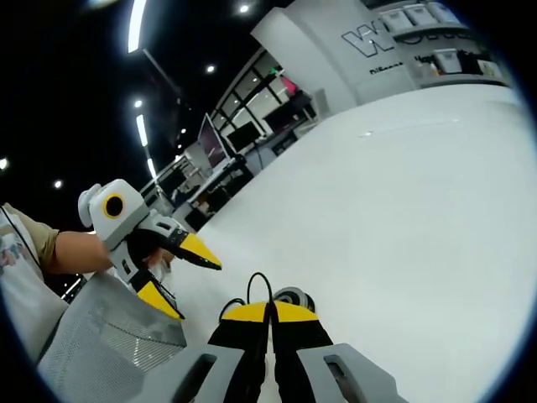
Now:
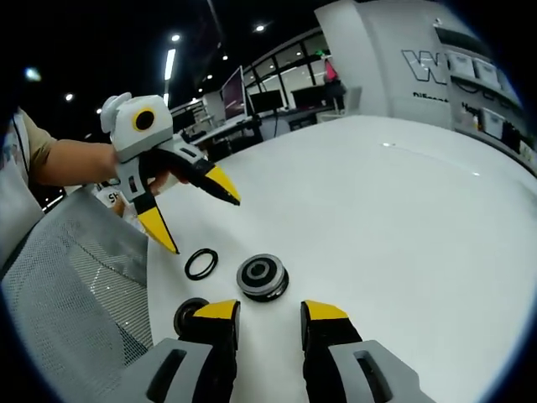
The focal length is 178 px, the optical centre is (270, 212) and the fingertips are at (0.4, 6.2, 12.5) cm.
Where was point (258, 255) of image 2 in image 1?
[277, 292]
